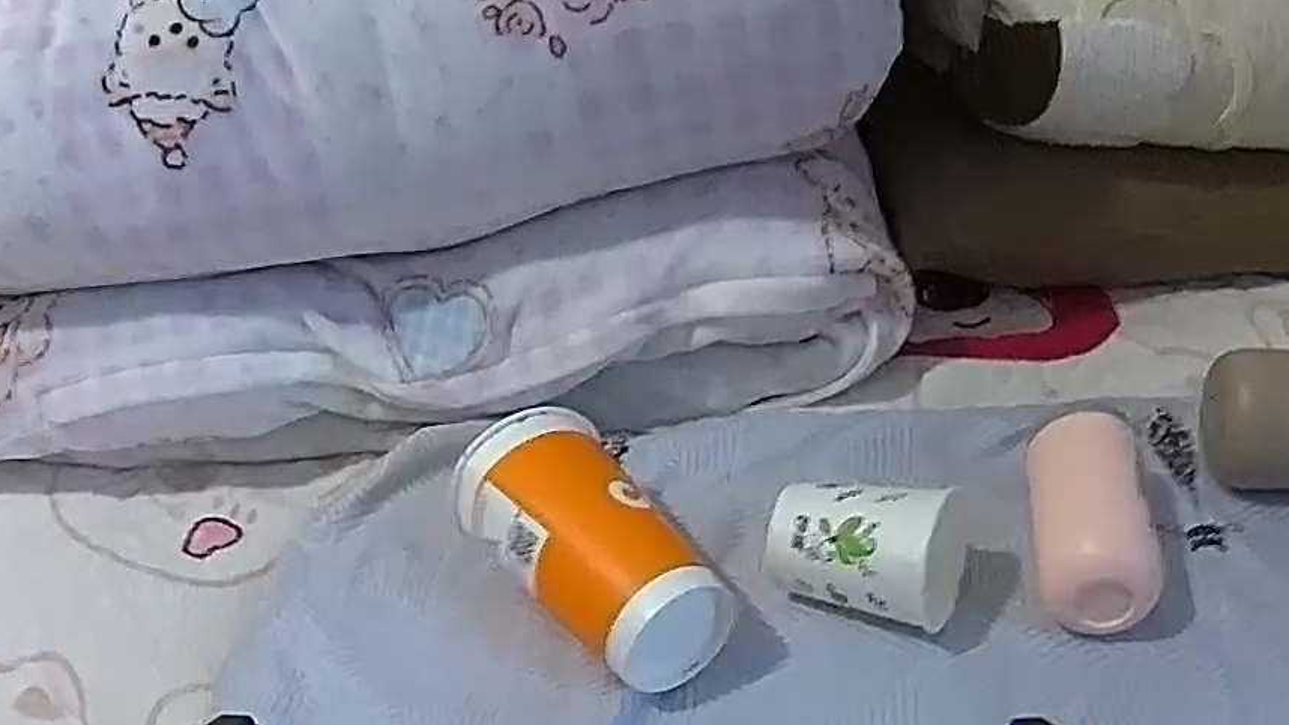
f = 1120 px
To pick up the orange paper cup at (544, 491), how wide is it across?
6.8 cm
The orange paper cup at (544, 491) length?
15.3 cm
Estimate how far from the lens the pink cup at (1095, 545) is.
46.3 cm
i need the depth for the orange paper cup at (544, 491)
51.1 cm
